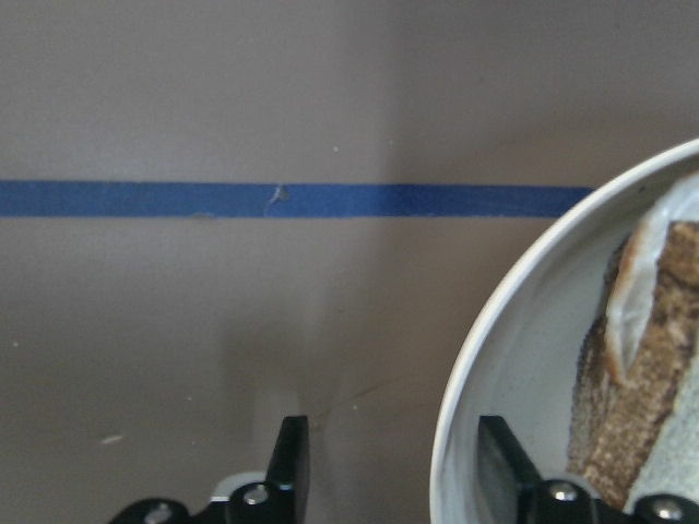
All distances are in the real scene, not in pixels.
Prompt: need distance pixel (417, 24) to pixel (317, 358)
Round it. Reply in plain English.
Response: The Euclidean distance from pixel (417, 24) to pixel (317, 358) measures 10 cm.

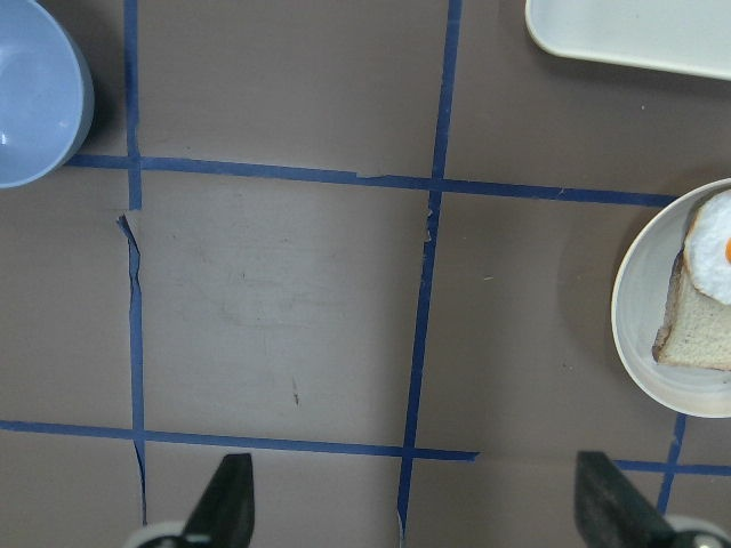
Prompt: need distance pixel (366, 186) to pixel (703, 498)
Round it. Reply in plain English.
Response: The Euclidean distance from pixel (366, 186) to pixel (703, 498) measures 43 cm.

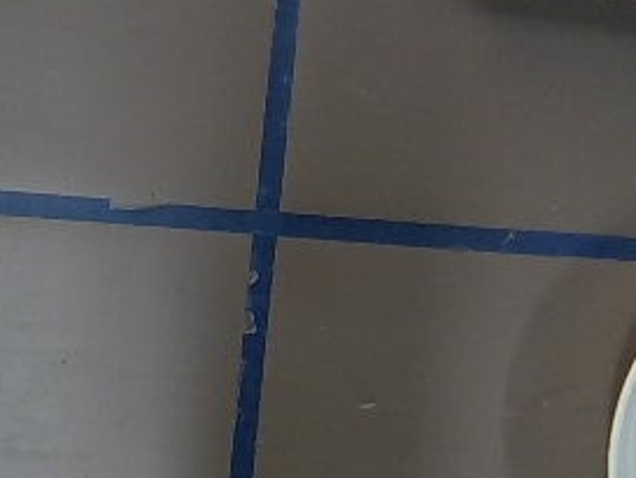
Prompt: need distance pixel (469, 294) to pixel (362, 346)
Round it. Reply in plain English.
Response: The Euclidean distance from pixel (469, 294) to pixel (362, 346) measures 5 cm.

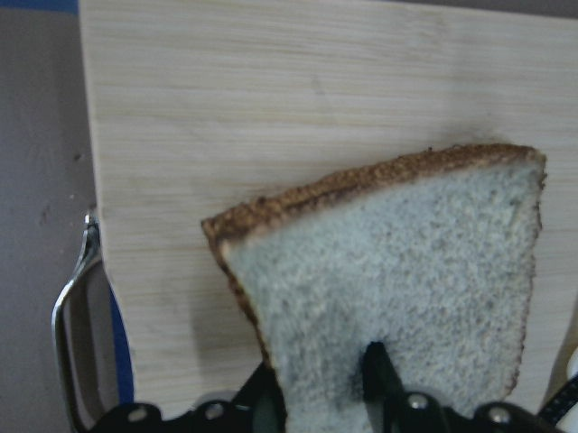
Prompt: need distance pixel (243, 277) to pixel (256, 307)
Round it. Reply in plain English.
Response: The Euclidean distance from pixel (243, 277) to pixel (256, 307) measures 1 cm.

